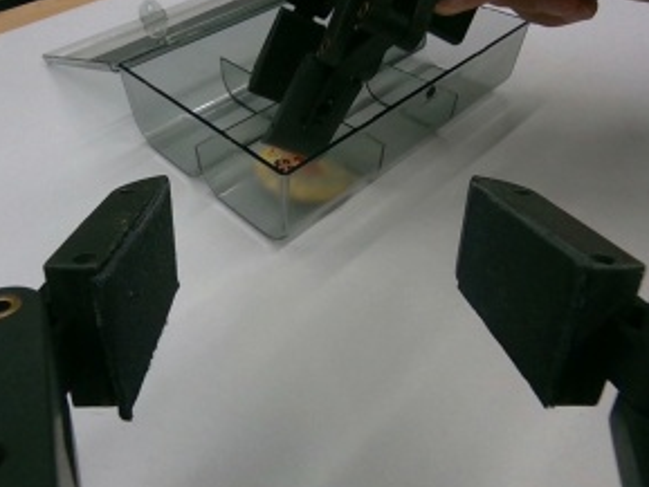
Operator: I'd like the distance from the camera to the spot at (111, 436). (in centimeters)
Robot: 15.7 centimeters.
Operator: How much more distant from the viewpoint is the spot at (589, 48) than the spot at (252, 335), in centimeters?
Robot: 16.0 centimeters.
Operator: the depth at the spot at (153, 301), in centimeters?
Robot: 9.1 centimeters.
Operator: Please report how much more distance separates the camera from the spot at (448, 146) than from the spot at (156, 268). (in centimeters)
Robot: 17.5 centimeters.
